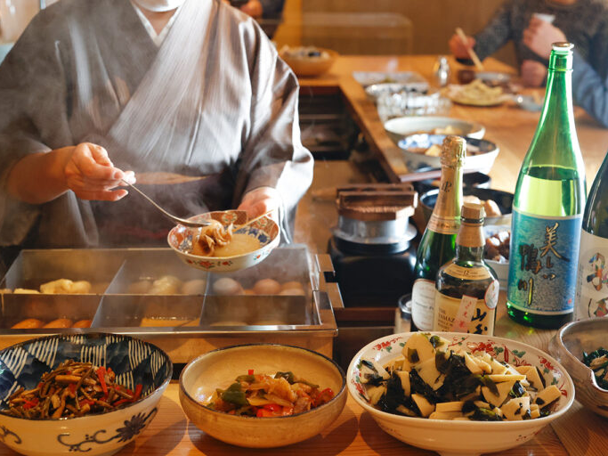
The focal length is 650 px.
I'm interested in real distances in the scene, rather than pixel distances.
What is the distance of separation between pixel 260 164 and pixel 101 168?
371 mm

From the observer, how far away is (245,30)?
59.1 inches

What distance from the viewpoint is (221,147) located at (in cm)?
154

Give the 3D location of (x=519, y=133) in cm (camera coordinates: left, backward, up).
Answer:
(-82, -247, 36)

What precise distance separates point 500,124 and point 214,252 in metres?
1.74

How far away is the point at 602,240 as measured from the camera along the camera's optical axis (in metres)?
1.00

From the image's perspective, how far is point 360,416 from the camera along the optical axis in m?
0.91

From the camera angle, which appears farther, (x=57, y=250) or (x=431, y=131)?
(x=431, y=131)

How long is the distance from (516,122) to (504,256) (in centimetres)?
145

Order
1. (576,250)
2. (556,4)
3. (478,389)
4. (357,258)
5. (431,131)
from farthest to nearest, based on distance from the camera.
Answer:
1. (556,4)
2. (431,131)
3. (357,258)
4. (576,250)
5. (478,389)

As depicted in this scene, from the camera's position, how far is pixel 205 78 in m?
1.50

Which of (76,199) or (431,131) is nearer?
(76,199)

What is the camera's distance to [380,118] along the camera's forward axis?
2.52m

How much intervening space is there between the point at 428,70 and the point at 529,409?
295 centimetres

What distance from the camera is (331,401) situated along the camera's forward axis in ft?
2.67

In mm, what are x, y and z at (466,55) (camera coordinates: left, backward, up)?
(-935, -3717, 989)

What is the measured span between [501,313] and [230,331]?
50 cm

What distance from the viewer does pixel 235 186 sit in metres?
1.60

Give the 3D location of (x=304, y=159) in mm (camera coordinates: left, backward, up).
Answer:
(0, -1585, 166)

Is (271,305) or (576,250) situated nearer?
(576,250)

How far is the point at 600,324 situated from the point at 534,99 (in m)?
2.07

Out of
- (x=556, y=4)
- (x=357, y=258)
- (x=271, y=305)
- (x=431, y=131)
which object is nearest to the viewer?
(x=271, y=305)

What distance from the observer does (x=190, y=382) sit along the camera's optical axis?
900 mm
